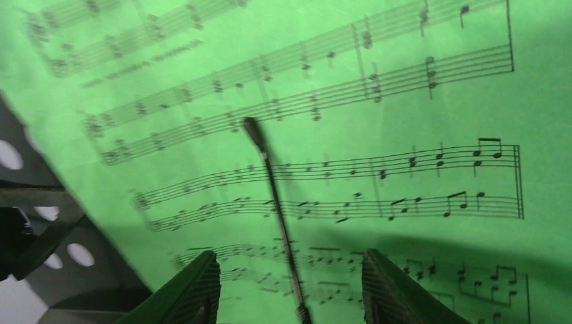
Query: Depth reading at the spot at pixel (235, 114)? Reply in plain English.
Result: The scene depth at the spot at pixel (235, 114) is 10.6 centimeters.
Query: how far apart the spot at pixel (409, 244) and the spot at pixel (86, 264)
Reply in plain English.
Result: The spot at pixel (86, 264) lies at a distance from the spot at pixel (409, 244) of about 23.8 centimeters.
Query: depth of the spot at pixel (331, 204)
Reply in plain English.
Result: The camera sees the spot at pixel (331, 204) at a depth of 10.6 centimeters.
Query: Need the farther of the spot at pixel (86, 264) and the spot at pixel (2, 123) from the camera. Reply in plain English.
Result: Seen from the camera, of the spot at pixel (86, 264) and the spot at pixel (2, 123) the further one is the spot at pixel (86, 264).
Query: What distance is the spot at pixel (449, 71) from the camera at? Reply in plain English.
Result: Relative to the camera, the spot at pixel (449, 71) sits at a depth of 7.4 centimeters.
Query: As seen in the photo, which lies farther from the camera: the spot at pixel (409, 244) or the spot at pixel (552, 197)? Reply in plain English.
Result: As for the spot at pixel (409, 244) and the spot at pixel (552, 197), the farther away is the spot at pixel (409, 244).
